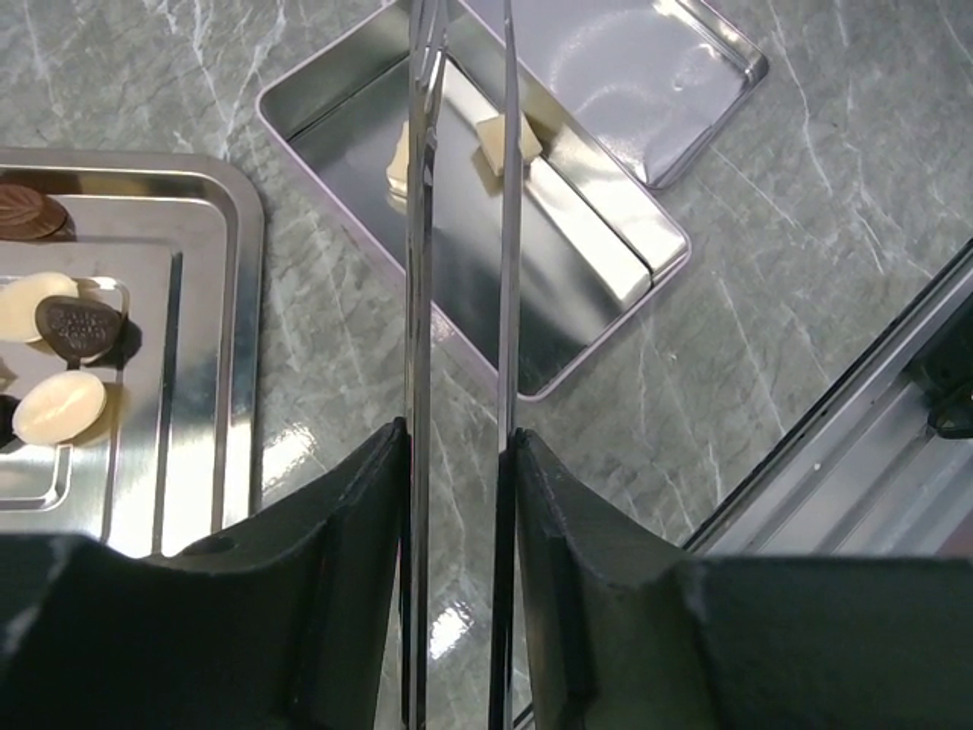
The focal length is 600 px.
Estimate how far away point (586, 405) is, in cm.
31.2
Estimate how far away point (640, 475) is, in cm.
30.9
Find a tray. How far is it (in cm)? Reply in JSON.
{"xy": [167, 247], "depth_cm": 29.9}
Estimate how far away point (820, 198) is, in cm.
35.1
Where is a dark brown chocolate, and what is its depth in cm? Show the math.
Position in the image: (32, 216)
Edge pixels: (34, 190), (34, 239)
Span in the image = 239 - 190 = 49 px
Real span: about 2.3 cm
Depth = focal length * real span / span in the image = 600 * 2.3 / 49 = 28.2 cm
